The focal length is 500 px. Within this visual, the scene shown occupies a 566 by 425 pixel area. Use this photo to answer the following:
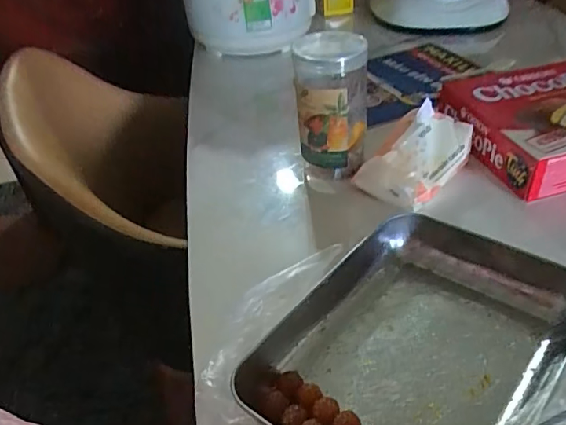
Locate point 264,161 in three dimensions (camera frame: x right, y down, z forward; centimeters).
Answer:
(-2.2, -6.7, 69.2)

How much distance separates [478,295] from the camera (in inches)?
17.61

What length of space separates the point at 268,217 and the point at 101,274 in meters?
1.615

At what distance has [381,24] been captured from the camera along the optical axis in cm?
102.8

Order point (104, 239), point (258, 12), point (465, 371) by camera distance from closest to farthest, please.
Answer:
point (465, 371), point (258, 12), point (104, 239)

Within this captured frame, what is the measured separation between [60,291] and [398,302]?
189.6 cm

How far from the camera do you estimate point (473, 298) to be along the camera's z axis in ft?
1.468

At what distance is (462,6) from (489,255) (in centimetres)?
69.1

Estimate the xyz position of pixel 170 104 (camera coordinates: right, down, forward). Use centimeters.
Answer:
(-21.3, -20.4, 102.1)

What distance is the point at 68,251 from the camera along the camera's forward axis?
80.46 inches

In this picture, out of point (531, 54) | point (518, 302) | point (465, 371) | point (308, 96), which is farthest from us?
point (531, 54)

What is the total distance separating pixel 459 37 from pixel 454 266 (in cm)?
67.6

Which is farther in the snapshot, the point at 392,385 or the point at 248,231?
the point at 248,231

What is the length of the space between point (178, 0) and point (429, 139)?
62.3 centimetres

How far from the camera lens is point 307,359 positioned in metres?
0.412

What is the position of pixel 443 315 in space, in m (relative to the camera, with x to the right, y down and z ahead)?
(0.144, 0.092, 0.434)

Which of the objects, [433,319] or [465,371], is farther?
[433,319]

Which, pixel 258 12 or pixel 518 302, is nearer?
pixel 518 302

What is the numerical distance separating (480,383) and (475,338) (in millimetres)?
46

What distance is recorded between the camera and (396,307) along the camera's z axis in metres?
0.448

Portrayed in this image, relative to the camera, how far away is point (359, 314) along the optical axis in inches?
17.61

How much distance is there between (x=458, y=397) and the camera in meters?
0.365

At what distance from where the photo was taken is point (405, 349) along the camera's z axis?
41.0 centimetres
